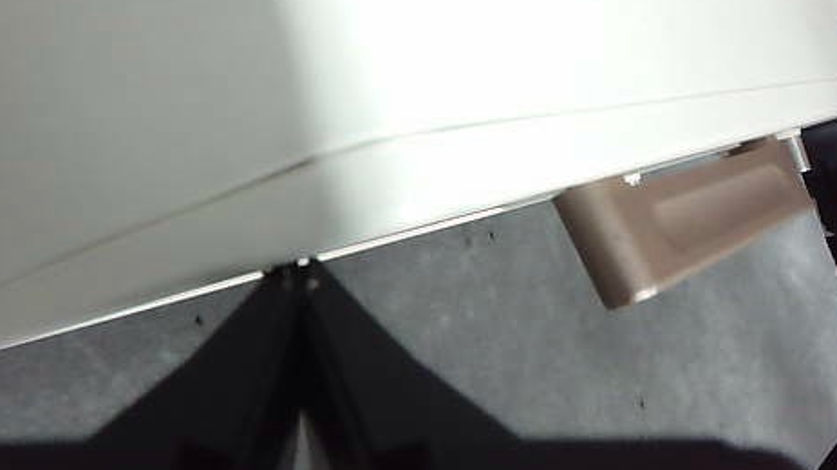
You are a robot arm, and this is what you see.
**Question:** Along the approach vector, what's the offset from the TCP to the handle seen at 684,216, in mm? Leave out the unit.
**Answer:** 72

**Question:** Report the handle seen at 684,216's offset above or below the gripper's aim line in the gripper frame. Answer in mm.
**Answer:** 20 down

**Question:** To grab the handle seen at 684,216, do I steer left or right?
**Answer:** right

